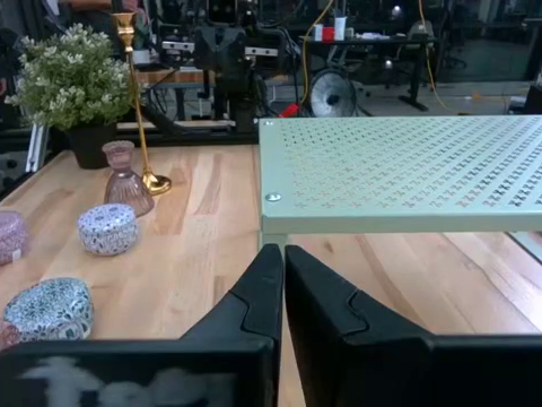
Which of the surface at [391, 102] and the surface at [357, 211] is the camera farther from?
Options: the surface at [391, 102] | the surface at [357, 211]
the surface at [391, 102]
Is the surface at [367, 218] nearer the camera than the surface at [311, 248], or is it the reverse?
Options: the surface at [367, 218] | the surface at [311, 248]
the surface at [367, 218]
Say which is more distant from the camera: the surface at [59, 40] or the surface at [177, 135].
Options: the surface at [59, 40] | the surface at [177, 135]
the surface at [177, 135]
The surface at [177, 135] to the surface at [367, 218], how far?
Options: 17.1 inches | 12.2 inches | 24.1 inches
24.1 inches
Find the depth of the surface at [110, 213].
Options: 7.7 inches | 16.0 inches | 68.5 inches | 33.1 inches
16.0 inches
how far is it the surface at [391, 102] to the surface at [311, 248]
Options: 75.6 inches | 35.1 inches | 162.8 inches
162.8 inches
